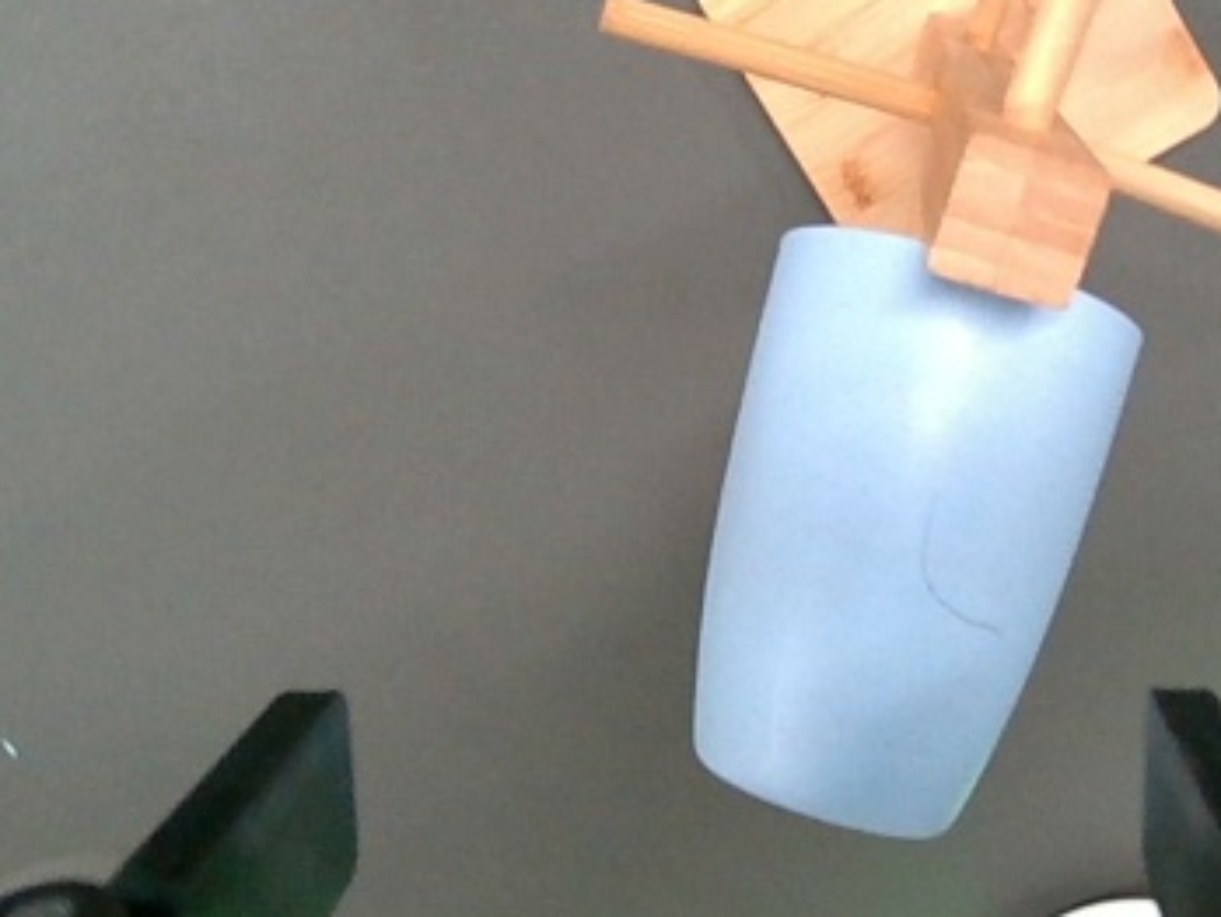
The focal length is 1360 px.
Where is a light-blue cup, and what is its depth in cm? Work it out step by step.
Pixel: (928, 421)
Opposite edges: (725, 490), (1062, 582)
Size in the image = sqrt((1062 - 725)**2 + (582 - 490)**2) = 349 px
Physical size ~ 6.7 cm
Distance from the camera = focal length * physical size / size in the image = 1360 * 6.7 / 349 = 26.1 cm
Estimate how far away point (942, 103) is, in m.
0.302
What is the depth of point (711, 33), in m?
0.316
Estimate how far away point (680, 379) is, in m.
0.595
